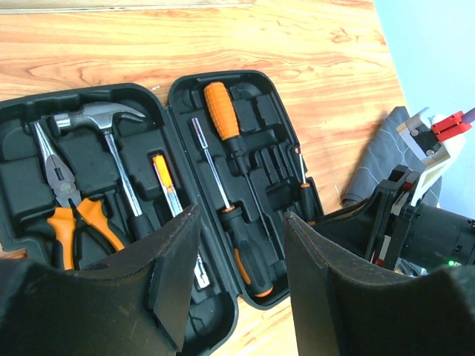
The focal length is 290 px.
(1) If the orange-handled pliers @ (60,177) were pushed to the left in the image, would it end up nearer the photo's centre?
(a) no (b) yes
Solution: (a) no
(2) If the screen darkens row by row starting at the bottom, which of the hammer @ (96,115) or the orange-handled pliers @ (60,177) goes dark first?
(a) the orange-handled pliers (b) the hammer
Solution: (a) the orange-handled pliers
